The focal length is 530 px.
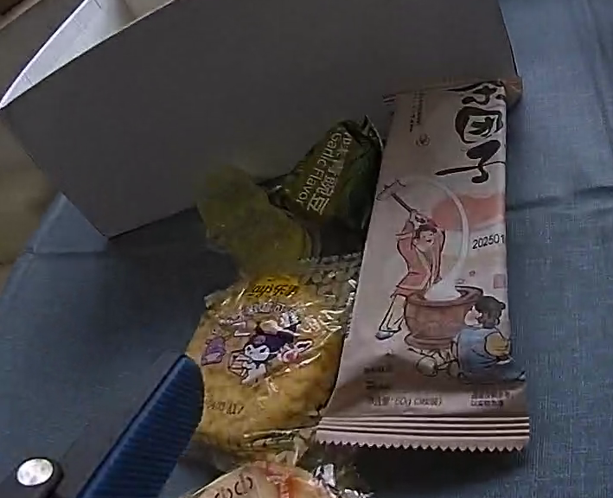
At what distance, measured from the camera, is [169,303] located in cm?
28.7

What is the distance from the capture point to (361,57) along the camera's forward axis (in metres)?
0.246

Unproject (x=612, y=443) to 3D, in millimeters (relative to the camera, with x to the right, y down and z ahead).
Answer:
(94, 65, 142)

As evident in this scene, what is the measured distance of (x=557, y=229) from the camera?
7.91 inches

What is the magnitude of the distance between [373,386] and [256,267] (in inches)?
3.66

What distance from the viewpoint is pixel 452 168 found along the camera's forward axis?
0.217 m

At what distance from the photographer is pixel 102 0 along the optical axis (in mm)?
400

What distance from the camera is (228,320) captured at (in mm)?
231

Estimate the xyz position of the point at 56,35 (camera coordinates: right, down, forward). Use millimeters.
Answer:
(-194, -150, 345)

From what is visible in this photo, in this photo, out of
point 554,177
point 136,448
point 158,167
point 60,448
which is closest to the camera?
point 136,448

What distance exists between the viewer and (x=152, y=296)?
297 mm

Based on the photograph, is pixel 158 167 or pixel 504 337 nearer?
pixel 504 337

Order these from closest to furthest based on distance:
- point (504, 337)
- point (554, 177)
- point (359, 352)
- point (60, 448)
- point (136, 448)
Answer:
point (136, 448) → point (504, 337) → point (359, 352) → point (554, 177) → point (60, 448)

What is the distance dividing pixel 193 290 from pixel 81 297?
0.103 metres

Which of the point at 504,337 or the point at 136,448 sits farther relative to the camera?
the point at 504,337

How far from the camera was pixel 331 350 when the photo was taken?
19.5 centimetres

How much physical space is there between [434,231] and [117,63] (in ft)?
0.595

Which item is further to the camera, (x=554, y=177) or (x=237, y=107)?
(x=237, y=107)

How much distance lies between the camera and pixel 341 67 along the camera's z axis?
252 mm

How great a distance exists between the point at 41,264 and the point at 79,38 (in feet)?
0.579

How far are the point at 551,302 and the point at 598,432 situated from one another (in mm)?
55

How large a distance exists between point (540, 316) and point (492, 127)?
87 millimetres

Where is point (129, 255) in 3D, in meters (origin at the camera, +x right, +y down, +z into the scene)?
(-0.116, 0.006, 0.335)
